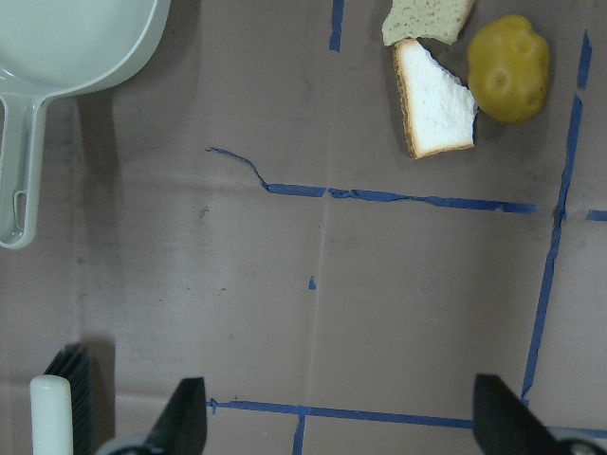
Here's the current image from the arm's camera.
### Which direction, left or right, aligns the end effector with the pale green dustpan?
Left.

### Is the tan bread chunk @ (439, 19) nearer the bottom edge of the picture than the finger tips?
No.

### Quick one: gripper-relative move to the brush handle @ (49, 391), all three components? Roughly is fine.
Left by 257mm / down by 127mm / forward by 246mm.

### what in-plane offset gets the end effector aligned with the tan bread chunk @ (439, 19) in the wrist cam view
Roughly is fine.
Right by 110mm / up by 220mm.

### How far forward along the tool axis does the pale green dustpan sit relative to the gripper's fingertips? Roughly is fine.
285mm.

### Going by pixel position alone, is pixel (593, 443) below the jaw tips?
Yes.

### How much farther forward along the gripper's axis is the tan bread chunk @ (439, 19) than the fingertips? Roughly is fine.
268mm.

